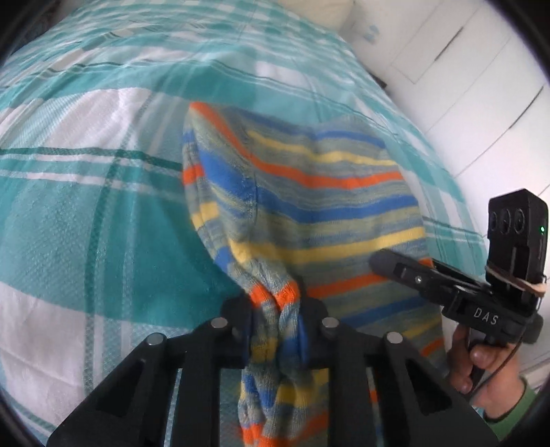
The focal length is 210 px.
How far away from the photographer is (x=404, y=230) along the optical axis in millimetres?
142

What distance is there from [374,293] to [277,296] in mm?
73

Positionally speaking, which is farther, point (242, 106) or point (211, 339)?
point (242, 106)

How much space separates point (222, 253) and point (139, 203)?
0.052 meters

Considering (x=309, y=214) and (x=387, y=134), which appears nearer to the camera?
(x=309, y=214)

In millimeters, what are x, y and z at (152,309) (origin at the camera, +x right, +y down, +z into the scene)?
(-52, 37, 78)

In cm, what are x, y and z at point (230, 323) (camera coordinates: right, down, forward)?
(-1.6, 3.8, 7.6)

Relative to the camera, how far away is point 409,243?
0.138 meters

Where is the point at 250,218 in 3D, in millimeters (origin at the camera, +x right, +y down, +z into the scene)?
(-10, -4, 102)

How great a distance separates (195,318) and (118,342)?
39mm

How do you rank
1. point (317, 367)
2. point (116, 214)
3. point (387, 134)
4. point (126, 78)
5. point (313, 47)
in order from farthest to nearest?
point (313, 47) > point (387, 134) > point (126, 78) > point (116, 214) > point (317, 367)

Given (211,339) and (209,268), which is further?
(209,268)

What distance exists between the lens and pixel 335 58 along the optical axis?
1.904 feet

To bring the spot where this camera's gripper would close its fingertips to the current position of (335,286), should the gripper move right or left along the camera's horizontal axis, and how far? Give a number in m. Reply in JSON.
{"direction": "right", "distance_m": 0.038}

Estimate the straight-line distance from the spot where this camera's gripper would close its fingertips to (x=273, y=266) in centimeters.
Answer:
3.8

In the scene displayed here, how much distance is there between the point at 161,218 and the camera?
0.316ft

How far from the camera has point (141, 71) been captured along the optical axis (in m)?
0.141

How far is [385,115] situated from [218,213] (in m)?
0.416

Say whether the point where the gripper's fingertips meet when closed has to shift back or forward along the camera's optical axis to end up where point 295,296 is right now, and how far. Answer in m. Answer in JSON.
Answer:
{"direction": "back", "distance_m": 0.041}

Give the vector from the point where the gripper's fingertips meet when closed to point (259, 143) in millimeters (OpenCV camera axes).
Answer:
(-7, -92, 7)

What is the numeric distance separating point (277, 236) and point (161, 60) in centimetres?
24.7

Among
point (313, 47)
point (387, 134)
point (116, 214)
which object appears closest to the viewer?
point (116, 214)

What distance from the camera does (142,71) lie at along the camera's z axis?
141 mm

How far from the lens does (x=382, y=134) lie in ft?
0.842

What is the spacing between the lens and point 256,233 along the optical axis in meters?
0.103

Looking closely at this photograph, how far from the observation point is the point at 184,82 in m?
0.150
